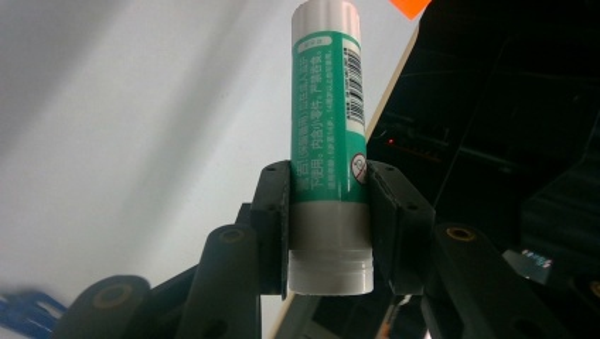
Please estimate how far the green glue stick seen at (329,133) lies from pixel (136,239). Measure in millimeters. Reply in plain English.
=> Somewhere around 140 millimeters.
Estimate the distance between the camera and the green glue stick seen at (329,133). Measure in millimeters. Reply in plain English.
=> Estimated at 80 millimeters.
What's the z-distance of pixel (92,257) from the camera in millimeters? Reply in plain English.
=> 150 millimeters.
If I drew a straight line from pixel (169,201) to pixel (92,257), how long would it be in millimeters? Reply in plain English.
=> About 46 millimeters apart.
